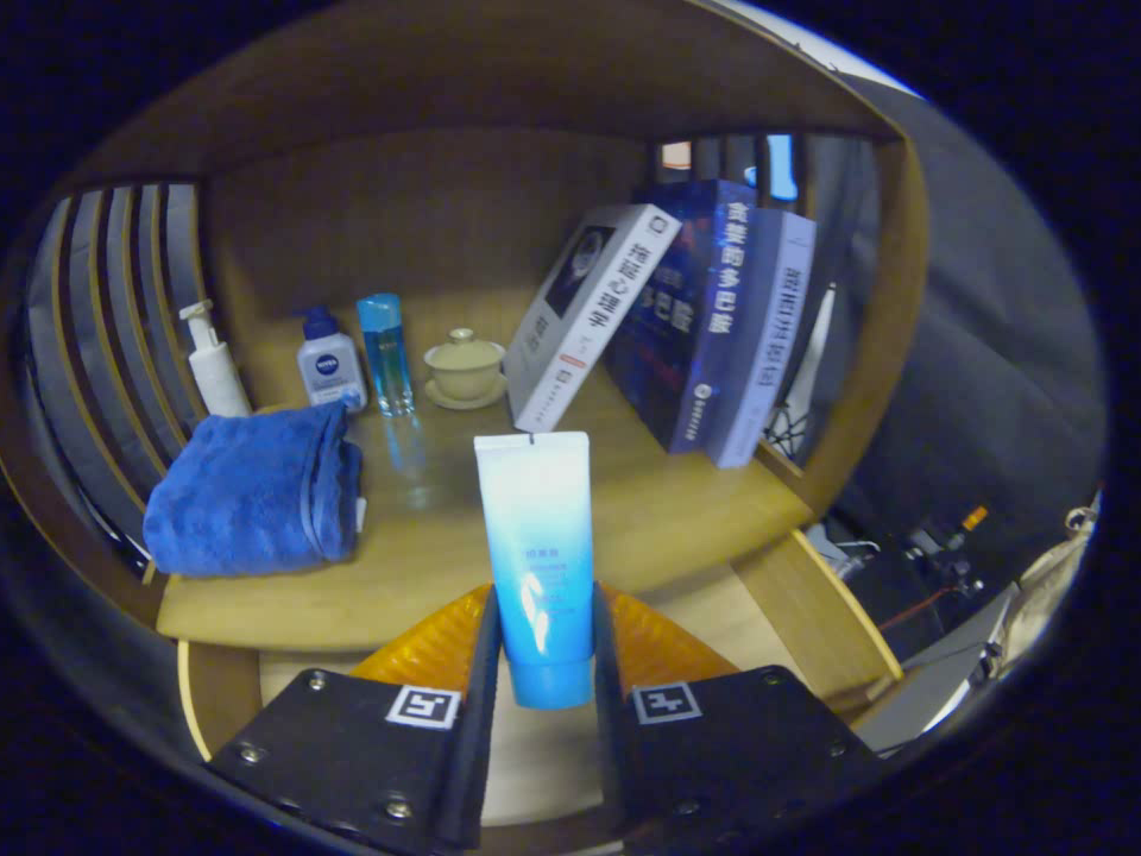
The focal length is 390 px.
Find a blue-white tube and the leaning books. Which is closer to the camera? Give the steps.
Blue-white tube: pixel (535, 560), depth ≈ 12.0 cm
Leaning books: pixel (693, 321), depth ≈ 27.6 cm
Comparison: 12.0 < 27.6
Closer: blue-white tube
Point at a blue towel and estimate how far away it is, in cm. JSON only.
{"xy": [256, 493], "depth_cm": 19.8}
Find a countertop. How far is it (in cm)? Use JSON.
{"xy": [446, 560], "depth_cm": 24.1}
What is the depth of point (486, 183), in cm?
32.6
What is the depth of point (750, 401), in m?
0.284
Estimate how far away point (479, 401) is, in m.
0.387
